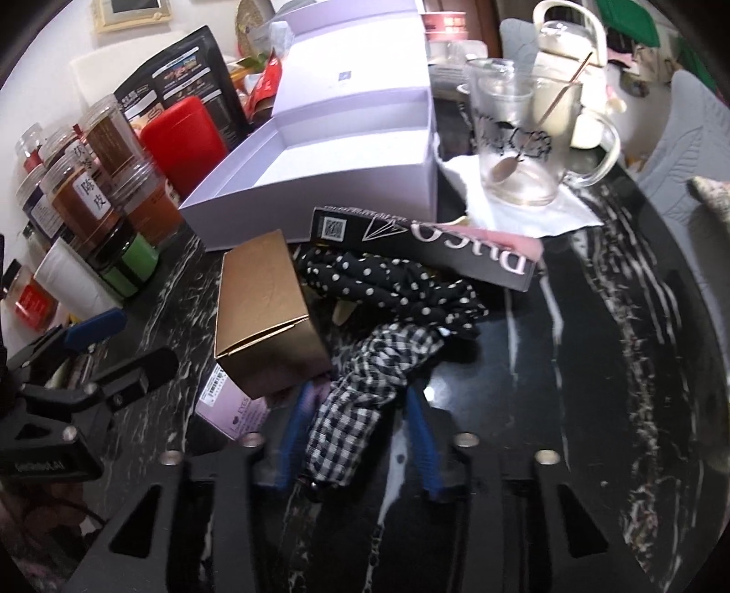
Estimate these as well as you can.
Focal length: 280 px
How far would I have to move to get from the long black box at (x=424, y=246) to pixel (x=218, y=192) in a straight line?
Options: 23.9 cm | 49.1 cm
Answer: 23.9 cm
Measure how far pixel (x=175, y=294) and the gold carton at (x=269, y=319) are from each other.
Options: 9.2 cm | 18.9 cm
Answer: 18.9 cm
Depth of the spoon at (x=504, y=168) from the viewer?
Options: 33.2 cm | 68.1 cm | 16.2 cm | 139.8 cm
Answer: 16.2 cm
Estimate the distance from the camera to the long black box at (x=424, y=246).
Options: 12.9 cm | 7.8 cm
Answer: 12.9 cm
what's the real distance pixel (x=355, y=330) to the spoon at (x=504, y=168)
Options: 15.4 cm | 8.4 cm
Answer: 15.4 cm
